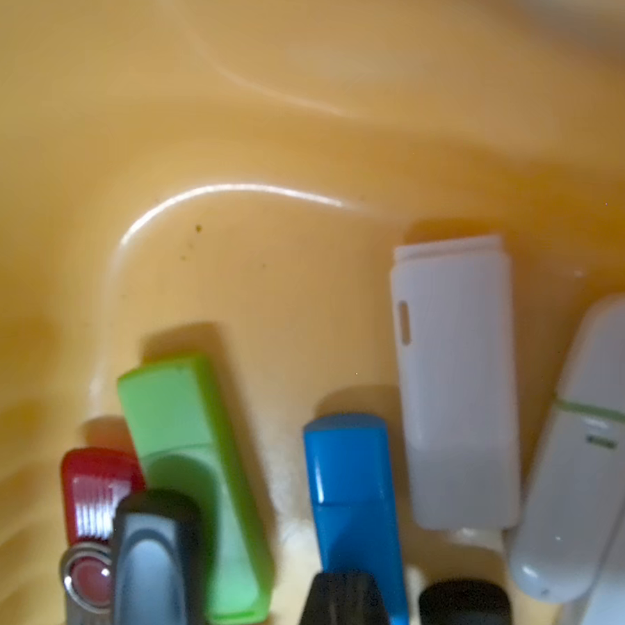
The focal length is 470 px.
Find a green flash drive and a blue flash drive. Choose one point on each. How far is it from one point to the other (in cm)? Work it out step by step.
Green flash drive: pixel (192, 486), depth: about 10.0 cm
Blue flash drive: pixel (352, 500), depth: about 9.4 cm
Difference across the image: about 3.4 cm
Depth difference = 10.0 - 9.4 = 0.6 cm
Distance = sqrt(difference across the image^2 + depth difference^2) = sqrt(3.4^2 + 0.6^2) = 3.5 cm
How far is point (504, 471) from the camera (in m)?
0.088
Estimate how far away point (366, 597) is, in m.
0.085
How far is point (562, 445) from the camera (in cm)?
8.6
